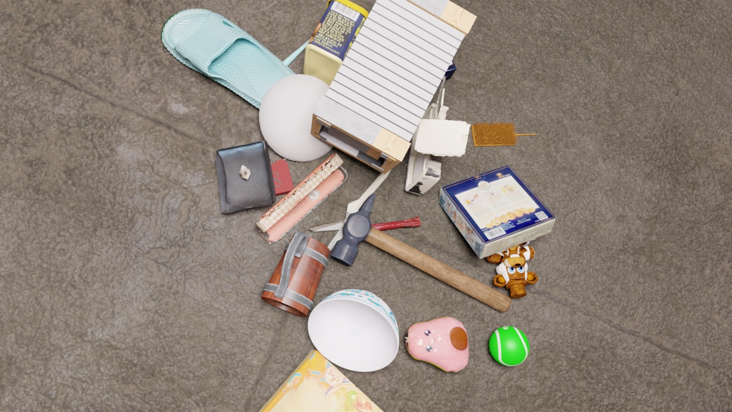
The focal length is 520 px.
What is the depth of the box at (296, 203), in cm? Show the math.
Edges: (261, 234), (342, 162)
Real size across the view ≈ 18.4 cm
Apparent size = √((342 − 261)² + (234 − 162)²) = 108 px
Depth = focal length × real size / apparent size = 520 × 18.4 / 108 = 88.6 cm
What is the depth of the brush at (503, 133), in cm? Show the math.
Edges: (472, 136), (536, 134)
Real size across the view ≈ 12.4 cm
Apparent size = √((536 − 472)² + (136 − 134)²) = 64 px
Depth = focal length × real size / apparent size = 520 × 12.4 / 64 = 100.8 cm
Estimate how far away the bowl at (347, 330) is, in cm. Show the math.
Edges: (307, 330), (399, 330)
Real size across the view ≈ 14.4 cm
Apparent size = 399 − 307 = 92 px
Depth = focal length × real size / apparent size = 520 × 14.4 / 92 = 81.4 cm
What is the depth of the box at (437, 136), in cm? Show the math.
Edges: (444, 77), (408, 192)
Real size across the view ≈ 20.1 cm
Apparent size = √((444 − 408)² + (192 − 77)²) = 121 px
Depth = focal length × real size / apparent size = 520 × 20.1 / 121 = 86.4 cm
